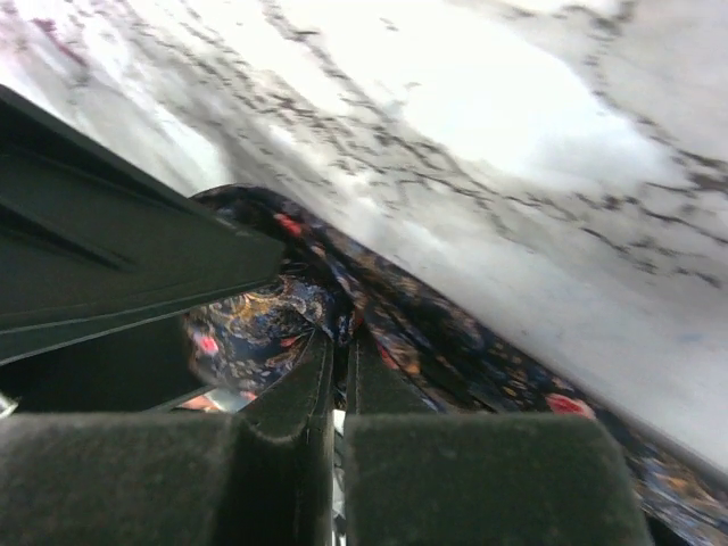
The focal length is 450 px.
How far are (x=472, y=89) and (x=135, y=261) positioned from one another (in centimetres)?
8.6

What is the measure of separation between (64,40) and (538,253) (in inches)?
6.90

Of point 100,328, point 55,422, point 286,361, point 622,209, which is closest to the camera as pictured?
point 55,422

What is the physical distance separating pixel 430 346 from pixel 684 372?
63 mm

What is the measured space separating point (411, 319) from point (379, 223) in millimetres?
31

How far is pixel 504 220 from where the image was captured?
8.6 cm

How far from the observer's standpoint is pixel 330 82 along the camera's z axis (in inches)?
3.53

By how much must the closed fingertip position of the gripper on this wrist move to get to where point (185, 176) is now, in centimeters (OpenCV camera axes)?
(-6.4, -5.8, 2.4)

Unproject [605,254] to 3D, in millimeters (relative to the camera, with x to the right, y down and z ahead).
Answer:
(41, -4, 77)

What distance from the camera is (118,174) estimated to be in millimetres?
114

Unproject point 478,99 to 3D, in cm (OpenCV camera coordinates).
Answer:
(1.8, -2.8, 7.2)

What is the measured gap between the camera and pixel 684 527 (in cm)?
12.2

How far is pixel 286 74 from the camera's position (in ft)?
0.316

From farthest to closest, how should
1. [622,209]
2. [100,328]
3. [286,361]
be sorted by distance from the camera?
[286,361] → [100,328] → [622,209]

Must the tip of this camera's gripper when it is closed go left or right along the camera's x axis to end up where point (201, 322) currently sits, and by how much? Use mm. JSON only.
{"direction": "left", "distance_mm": 44}

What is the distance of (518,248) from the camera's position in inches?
3.52

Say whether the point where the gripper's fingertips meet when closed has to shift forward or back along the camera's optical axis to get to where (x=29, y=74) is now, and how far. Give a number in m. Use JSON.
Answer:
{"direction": "forward", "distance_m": 0.056}

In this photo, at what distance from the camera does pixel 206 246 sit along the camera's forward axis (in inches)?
4.56

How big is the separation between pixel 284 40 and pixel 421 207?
44 millimetres

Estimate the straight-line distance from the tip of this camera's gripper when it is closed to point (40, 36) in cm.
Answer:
16.2

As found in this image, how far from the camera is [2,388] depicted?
152 mm

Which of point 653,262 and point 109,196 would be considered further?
point 109,196

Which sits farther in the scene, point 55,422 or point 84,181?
point 84,181

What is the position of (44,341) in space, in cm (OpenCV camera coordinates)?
(-7.1, 1.5, 9.7)

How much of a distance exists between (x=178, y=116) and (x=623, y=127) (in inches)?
5.08

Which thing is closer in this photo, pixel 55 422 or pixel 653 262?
pixel 55 422

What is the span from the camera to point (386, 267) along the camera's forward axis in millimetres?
124
